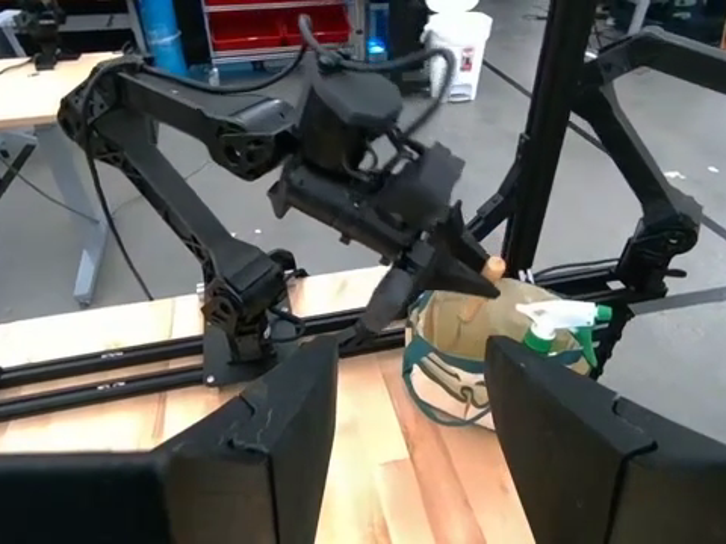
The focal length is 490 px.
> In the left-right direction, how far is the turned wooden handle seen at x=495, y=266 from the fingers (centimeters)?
right 9.8 cm
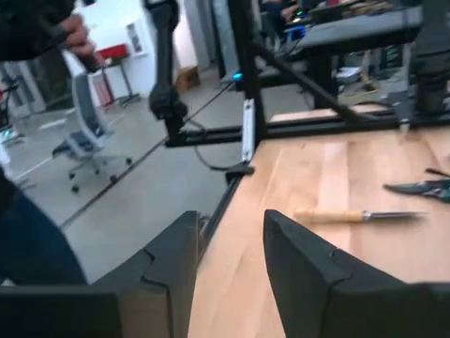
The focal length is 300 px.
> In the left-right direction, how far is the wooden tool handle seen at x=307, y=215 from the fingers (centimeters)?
right 14.4 cm
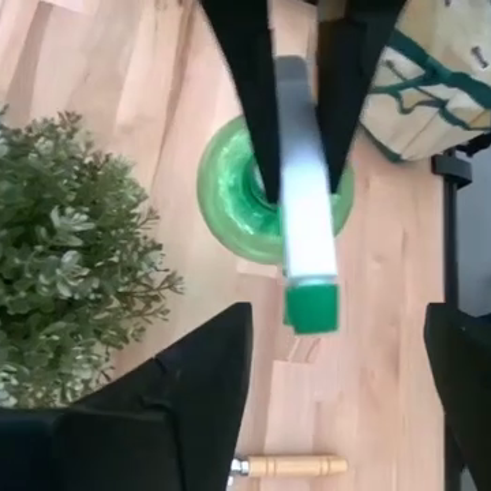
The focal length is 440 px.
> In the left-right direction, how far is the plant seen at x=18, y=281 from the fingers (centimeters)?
left 13.6 cm
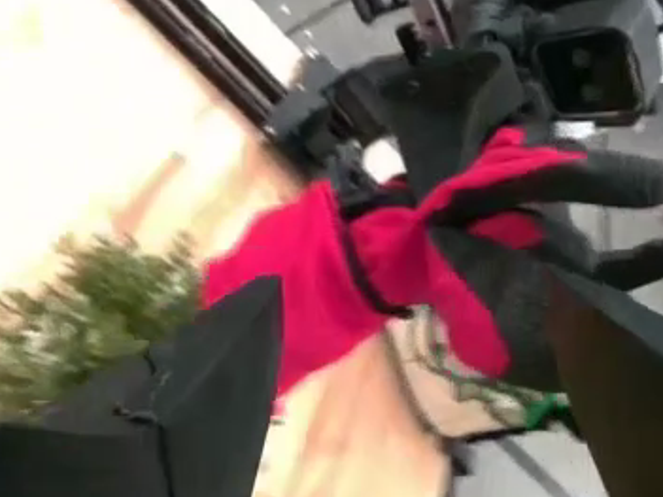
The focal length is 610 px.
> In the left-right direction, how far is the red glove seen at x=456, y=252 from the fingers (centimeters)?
right 1.8 cm
